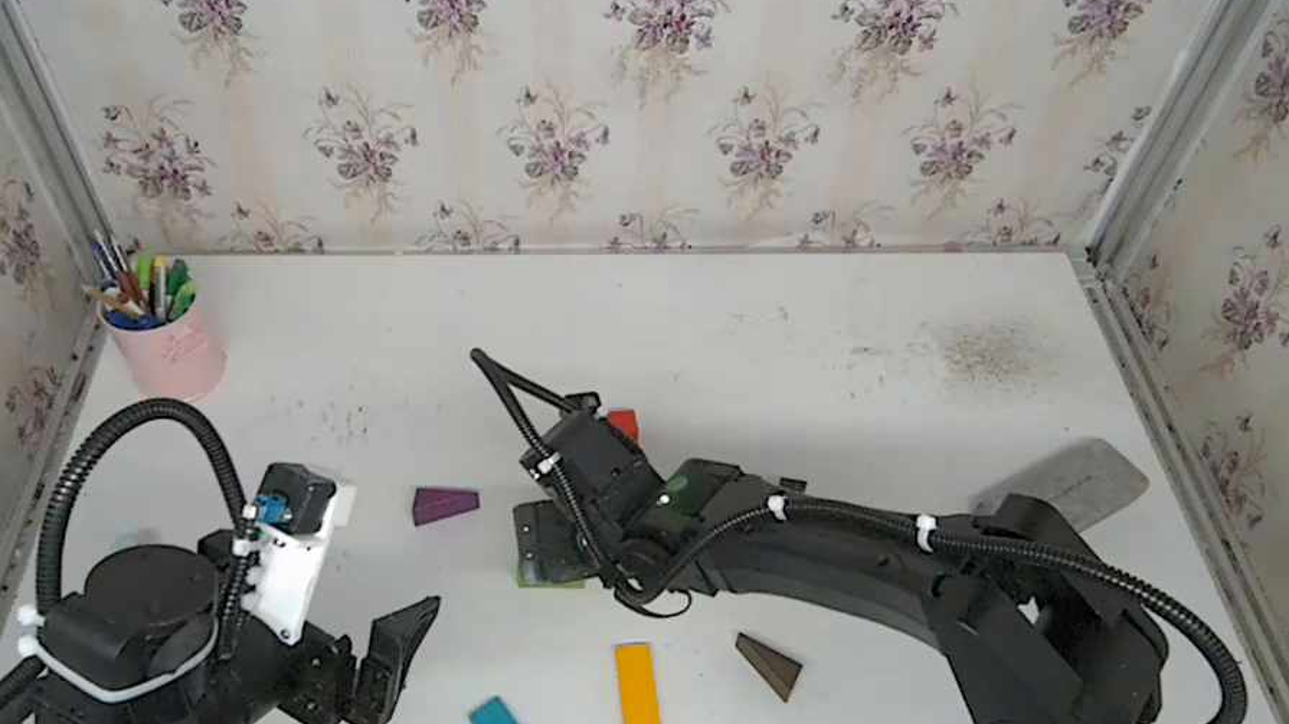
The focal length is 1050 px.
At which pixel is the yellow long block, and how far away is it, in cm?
(632, 662), 90.7 cm
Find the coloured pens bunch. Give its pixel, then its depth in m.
(134, 291), 1.041 m
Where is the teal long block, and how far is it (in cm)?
(493, 718), 87.1 cm
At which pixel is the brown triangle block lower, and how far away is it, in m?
(781, 672), 0.882 m
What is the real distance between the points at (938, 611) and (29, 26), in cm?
98.6
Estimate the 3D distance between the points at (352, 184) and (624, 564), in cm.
66.7
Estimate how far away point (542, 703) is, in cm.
88.8
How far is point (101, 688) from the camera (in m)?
0.447
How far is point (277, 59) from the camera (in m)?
1.076
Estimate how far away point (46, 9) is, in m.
1.014
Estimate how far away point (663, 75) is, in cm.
110.7
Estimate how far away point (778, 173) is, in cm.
119.8
